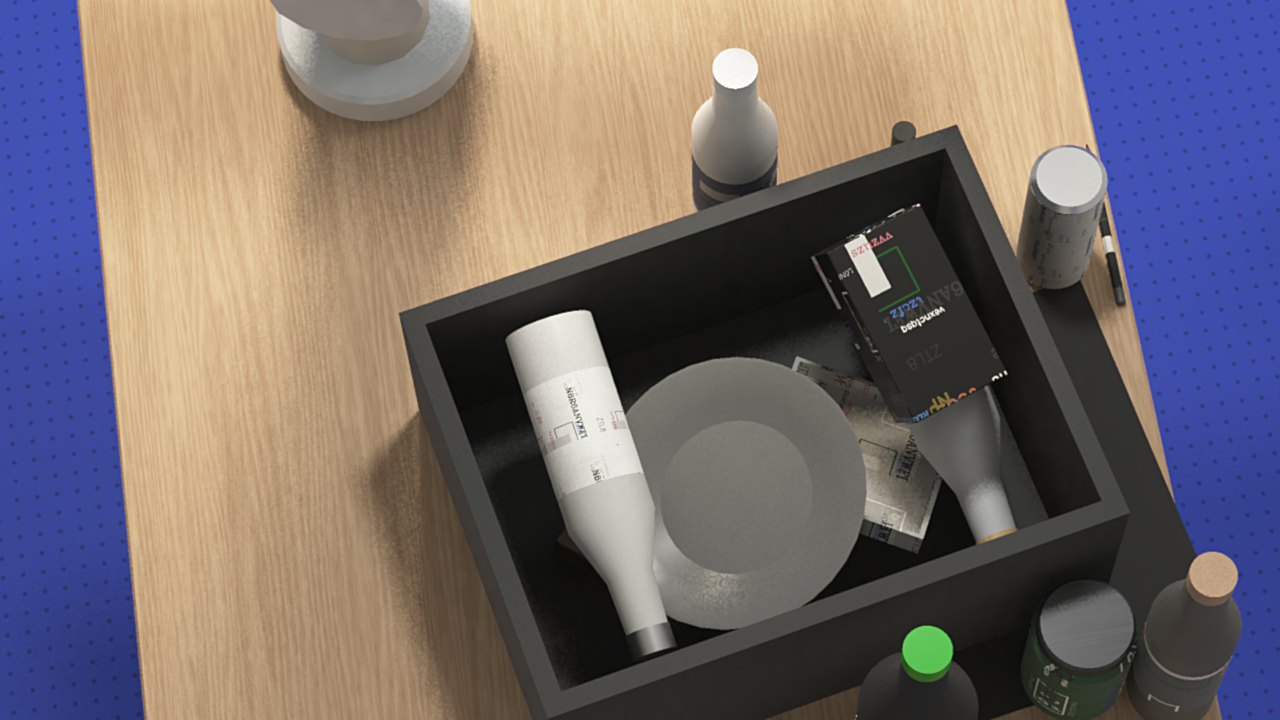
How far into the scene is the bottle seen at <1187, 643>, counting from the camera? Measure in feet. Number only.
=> 7.5
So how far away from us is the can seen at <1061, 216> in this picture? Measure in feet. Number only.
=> 8.0
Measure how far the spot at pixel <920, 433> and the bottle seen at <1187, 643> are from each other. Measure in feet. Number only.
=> 0.8
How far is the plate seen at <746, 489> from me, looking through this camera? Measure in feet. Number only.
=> 7.8
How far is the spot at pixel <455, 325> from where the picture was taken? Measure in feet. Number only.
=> 7.8
